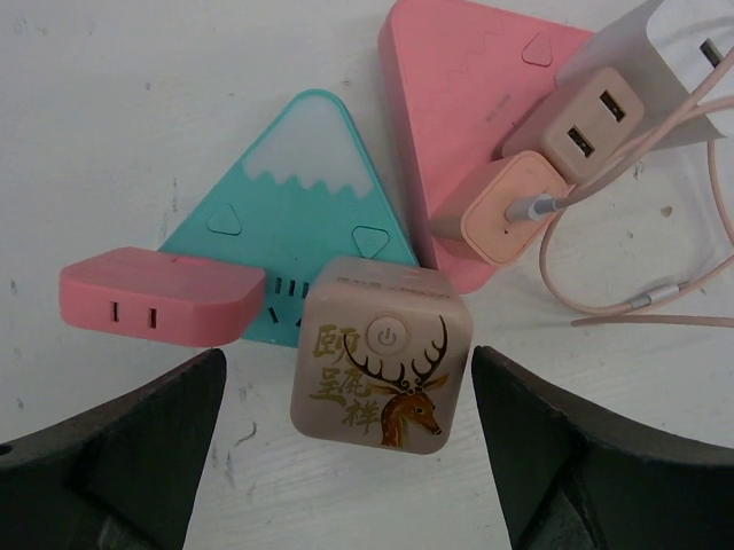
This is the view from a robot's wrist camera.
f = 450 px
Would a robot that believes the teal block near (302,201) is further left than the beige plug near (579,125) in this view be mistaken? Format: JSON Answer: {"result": "no"}
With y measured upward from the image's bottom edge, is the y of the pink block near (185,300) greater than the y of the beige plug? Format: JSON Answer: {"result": "no"}
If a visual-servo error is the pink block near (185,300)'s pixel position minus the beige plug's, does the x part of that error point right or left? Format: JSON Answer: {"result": "left"}
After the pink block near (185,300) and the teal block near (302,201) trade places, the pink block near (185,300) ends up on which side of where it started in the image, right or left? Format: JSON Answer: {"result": "right"}
